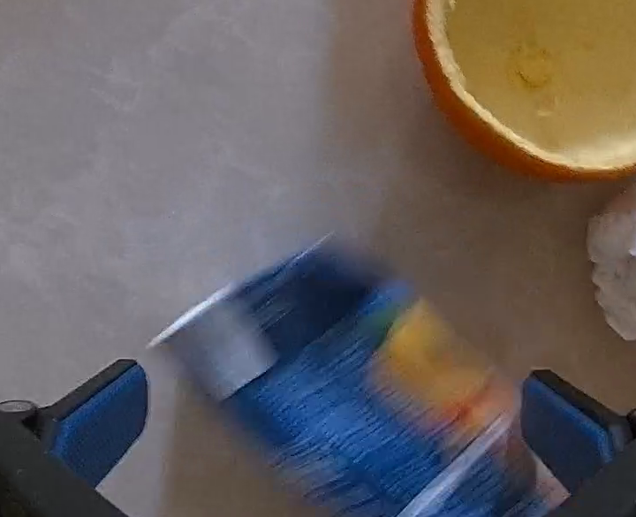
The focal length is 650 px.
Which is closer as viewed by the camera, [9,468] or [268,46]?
[9,468]

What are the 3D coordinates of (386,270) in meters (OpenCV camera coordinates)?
(0.020, 0.004, 0.188)

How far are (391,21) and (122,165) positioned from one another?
9.0cm

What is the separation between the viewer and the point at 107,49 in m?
0.180

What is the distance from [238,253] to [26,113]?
0.077 m

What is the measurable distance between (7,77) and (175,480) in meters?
0.133

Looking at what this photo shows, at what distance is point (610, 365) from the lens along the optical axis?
18.7 cm

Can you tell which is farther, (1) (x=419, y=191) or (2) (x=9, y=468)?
(1) (x=419, y=191)

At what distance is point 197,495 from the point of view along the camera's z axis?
7.46 inches

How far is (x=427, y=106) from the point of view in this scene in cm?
18.6

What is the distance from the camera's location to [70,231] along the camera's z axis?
0.590 feet

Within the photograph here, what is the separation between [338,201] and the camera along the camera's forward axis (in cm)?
18.7

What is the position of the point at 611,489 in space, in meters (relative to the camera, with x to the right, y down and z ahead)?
(0.035, 0.028, 0.070)

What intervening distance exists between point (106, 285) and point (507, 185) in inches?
4.74

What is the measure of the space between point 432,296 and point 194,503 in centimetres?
9.6

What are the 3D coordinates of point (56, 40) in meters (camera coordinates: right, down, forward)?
(-0.079, -0.065, 0.179)

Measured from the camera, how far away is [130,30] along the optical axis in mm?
181

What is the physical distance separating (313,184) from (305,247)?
0.018m

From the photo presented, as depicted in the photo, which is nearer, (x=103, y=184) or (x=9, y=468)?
(x=9, y=468)

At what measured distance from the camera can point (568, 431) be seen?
0.099 meters

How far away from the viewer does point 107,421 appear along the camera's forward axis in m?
0.105
